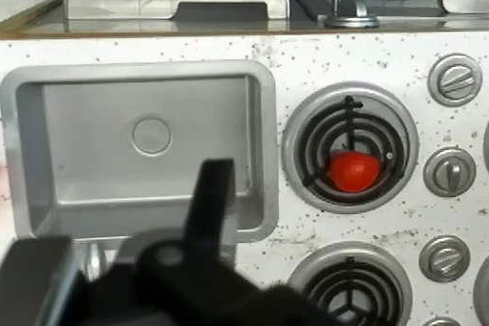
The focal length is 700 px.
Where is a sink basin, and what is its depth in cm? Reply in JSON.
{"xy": [116, 127], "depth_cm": 71.8}
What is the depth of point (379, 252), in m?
0.705
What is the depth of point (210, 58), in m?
0.641
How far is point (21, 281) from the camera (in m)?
0.104
